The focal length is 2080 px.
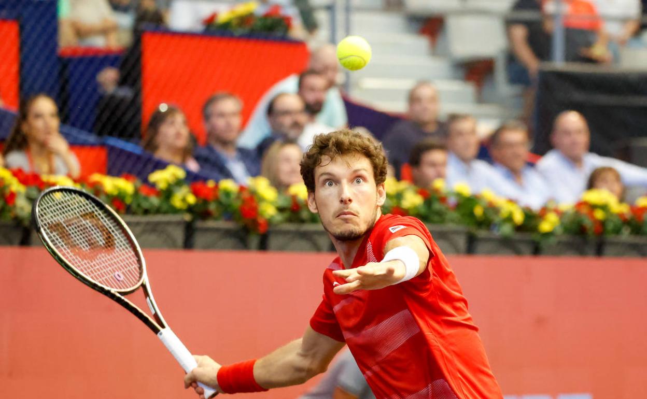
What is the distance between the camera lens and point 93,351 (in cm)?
1097

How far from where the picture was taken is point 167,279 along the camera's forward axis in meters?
11.4

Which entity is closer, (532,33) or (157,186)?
(157,186)

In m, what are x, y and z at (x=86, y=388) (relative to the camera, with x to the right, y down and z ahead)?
(-1.24, 0.99, 10.92)

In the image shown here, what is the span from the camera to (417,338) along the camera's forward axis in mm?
6805

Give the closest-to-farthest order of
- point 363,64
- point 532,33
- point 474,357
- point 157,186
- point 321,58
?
point 474,357
point 363,64
point 157,186
point 321,58
point 532,33

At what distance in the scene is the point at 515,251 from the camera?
1366 centimetres

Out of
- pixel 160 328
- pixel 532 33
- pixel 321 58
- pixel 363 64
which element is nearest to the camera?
pixel 160 328

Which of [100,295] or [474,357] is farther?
[100,295]

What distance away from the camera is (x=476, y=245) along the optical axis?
44.0ft

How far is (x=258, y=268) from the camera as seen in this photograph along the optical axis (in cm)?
1191

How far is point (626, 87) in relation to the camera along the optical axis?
18250mm

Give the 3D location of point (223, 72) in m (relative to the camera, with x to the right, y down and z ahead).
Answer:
(-0.76, -0.97, 15.87)

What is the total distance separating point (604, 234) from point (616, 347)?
935mm

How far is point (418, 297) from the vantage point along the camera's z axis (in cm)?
669

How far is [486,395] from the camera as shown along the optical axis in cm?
681

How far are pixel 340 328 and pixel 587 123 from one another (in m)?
10.7

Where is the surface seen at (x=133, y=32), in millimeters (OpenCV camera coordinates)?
(-1477, -1300, 16172)

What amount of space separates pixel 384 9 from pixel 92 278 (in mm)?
9478

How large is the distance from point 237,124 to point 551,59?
16.8ft

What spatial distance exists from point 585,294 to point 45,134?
12.0 ft

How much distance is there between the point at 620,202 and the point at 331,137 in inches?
370
